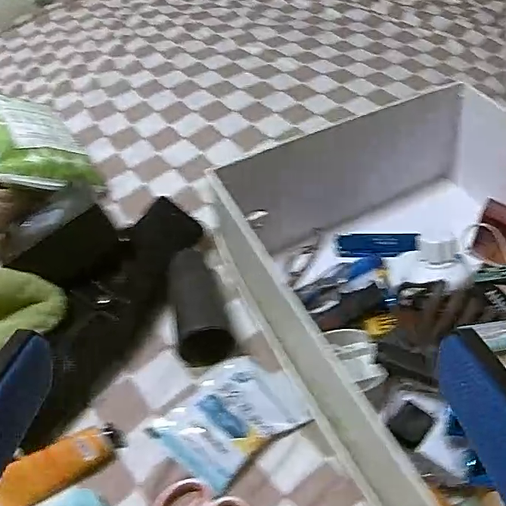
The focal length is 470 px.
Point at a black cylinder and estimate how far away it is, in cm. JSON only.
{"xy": [200, 305], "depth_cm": 34.4}
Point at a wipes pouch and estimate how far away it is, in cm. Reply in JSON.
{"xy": [226, 412], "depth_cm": 29.9}
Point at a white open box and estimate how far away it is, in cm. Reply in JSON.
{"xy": [284, 242], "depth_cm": 41.7}
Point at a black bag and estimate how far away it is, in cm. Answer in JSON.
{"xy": [93, 279], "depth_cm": 37.3}
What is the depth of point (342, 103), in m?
0.603
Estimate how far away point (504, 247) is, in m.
0.325
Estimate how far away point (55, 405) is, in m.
0.296
